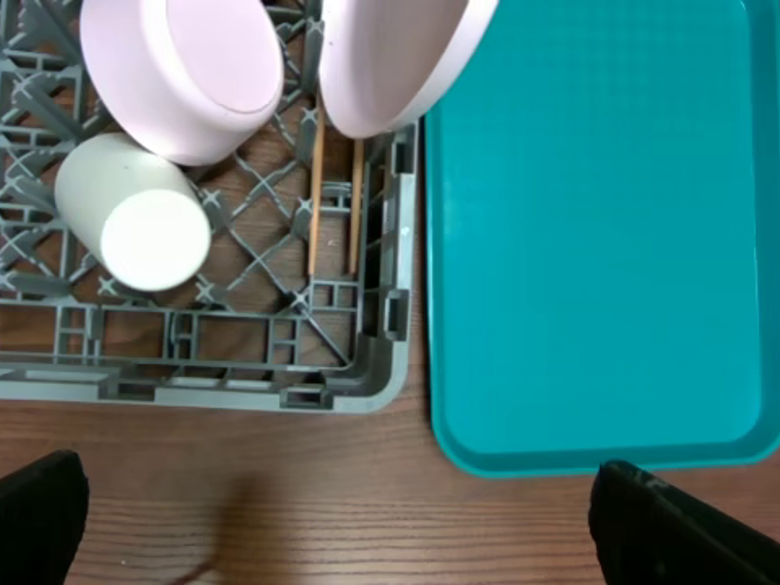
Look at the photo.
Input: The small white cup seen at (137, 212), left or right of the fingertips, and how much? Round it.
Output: Looks like 4 inches left.
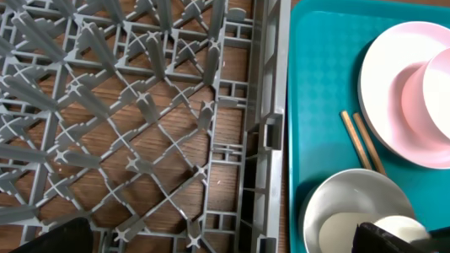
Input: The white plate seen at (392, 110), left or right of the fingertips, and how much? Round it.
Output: Looks like 8 inches right.
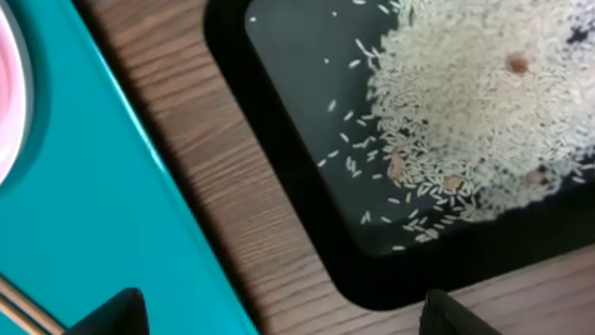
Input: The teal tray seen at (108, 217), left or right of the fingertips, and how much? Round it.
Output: Looks like 4 inches left.
